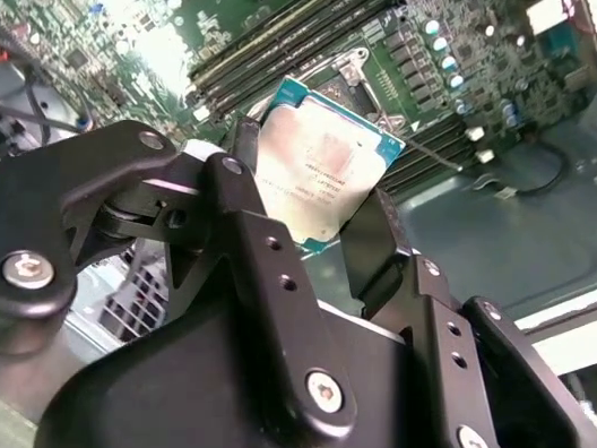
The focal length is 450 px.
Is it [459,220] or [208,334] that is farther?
[459,220]

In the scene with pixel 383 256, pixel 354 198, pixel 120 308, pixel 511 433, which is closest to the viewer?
pixel 511 433

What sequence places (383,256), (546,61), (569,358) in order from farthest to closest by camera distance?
(546,61) > (569,358) > (383,256)

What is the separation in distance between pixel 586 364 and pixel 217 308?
236 millimetres

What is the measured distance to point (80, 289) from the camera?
11.69 inches

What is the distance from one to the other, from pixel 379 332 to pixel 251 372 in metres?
0.037

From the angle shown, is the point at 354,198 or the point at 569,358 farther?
the point at 569,358

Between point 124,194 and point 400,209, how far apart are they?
0.938ft

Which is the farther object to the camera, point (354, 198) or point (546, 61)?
point (546, 61)

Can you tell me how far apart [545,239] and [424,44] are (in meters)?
0.142

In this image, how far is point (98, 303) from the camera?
33.6 cm

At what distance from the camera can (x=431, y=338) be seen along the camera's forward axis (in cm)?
9.3

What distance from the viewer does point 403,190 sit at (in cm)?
35.1

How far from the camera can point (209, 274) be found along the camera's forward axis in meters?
0.094

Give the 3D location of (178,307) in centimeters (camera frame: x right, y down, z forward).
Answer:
(-2.8, 1.9, 10.2)

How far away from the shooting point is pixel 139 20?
278 millimetres

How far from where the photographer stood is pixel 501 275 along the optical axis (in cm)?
25.6

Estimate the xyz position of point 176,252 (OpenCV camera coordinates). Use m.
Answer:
(-0.031, 0.007, 0.112)

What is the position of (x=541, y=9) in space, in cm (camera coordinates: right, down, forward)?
(13.8, -12.2, 25.5)

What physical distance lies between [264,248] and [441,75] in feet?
0.861

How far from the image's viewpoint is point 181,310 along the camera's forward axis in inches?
3.92

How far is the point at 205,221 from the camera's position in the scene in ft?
0.361

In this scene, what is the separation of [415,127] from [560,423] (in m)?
0.259
